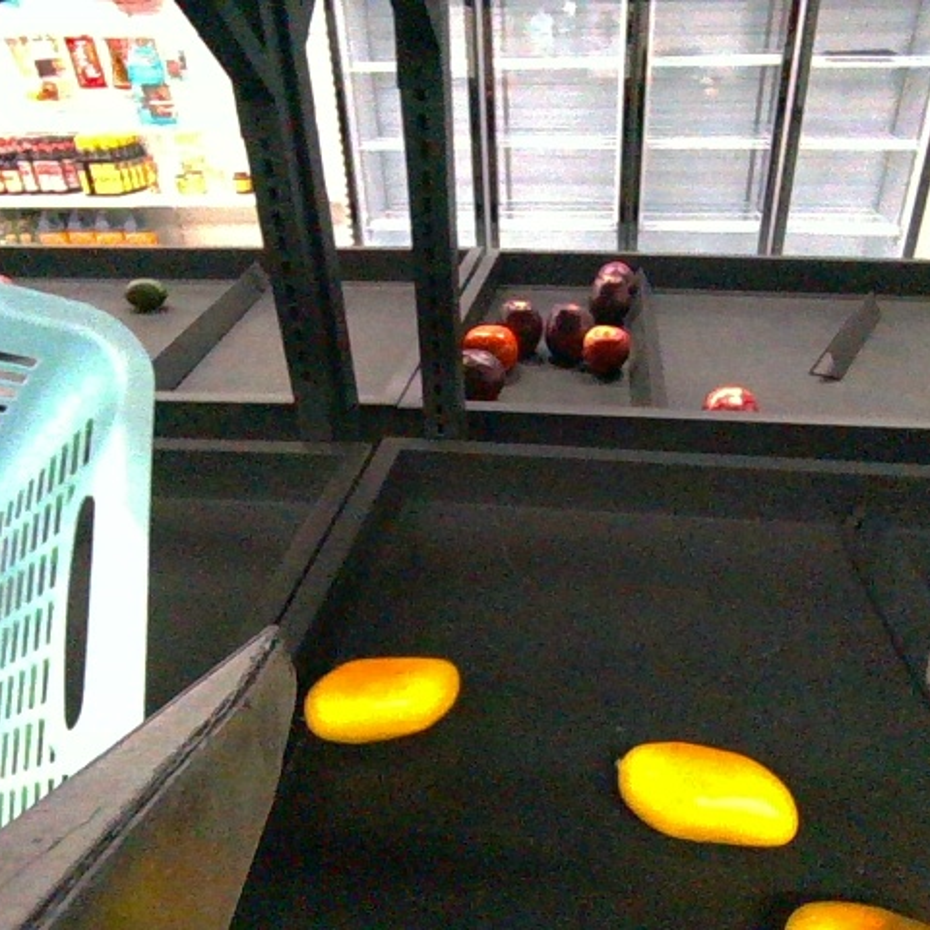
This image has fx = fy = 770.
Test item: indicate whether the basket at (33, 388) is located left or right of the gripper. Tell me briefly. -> Easy: left.
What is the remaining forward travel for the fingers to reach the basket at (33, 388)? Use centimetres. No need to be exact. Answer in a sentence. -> The basket at (33, 388) is 26 centimeters ahead.
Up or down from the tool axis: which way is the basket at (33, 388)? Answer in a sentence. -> Shift down.
